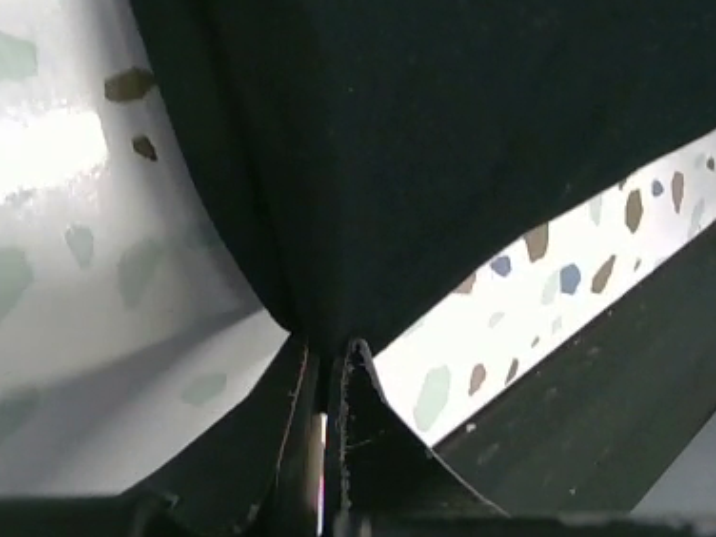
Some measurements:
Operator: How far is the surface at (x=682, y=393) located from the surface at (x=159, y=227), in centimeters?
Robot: 30.5 cm
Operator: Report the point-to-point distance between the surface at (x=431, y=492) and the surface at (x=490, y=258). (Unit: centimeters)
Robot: 14.4 cm
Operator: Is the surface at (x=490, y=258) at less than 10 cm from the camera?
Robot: Nope
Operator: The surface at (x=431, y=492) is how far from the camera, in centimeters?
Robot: 7.7 cm
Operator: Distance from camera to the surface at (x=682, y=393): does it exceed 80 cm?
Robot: Nope
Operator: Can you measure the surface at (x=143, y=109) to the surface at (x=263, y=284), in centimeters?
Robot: 4.4 cm
